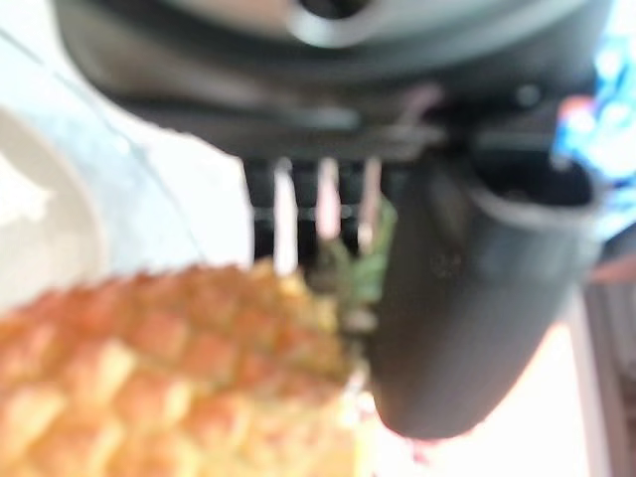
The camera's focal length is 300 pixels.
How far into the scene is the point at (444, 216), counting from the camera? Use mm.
That's 53 mm.
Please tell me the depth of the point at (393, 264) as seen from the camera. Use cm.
I'd say 6.9 cm.
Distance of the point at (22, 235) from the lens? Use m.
It's 0.181 m away.
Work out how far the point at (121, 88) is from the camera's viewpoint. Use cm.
About 5.0 cm.
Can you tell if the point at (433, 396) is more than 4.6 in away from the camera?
No.
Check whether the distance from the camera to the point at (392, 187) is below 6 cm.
No.
